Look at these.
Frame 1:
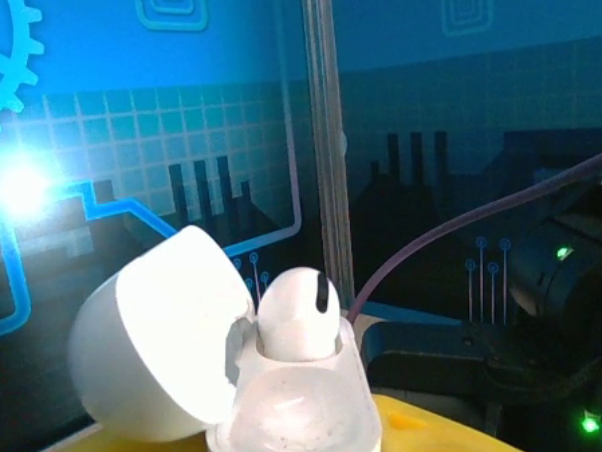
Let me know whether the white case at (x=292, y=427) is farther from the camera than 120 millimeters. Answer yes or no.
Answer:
no
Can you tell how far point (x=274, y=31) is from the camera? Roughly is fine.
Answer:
about 852 millimeters
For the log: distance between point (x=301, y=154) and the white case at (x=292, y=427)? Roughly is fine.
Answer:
about 870 millimeters
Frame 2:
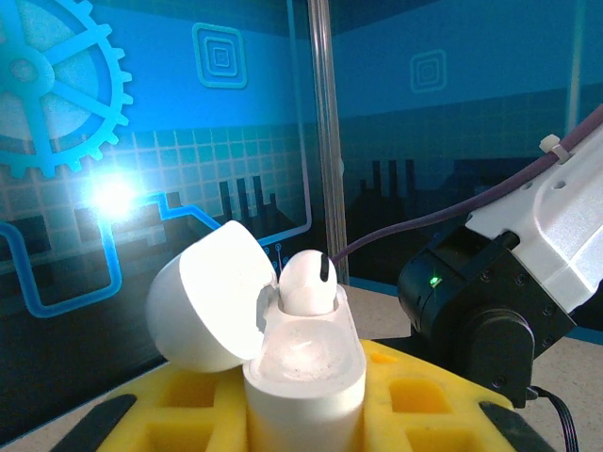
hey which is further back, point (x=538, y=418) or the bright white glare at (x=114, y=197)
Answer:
the bright white glare at (x=114, y=197)
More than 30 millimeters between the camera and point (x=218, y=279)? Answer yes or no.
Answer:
yes
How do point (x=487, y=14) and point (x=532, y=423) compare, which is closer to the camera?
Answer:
point (x=532, y=423)
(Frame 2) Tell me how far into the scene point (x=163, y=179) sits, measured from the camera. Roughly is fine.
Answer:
about 651 millimeters
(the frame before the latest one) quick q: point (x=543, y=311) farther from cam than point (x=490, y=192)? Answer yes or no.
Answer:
no
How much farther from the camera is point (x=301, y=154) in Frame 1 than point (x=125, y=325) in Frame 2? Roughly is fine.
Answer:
296 millimeters
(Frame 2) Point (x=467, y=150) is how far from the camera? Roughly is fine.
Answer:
about 718 millimeters
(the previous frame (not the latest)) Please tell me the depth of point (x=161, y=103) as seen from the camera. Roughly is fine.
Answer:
about 713 millimeters
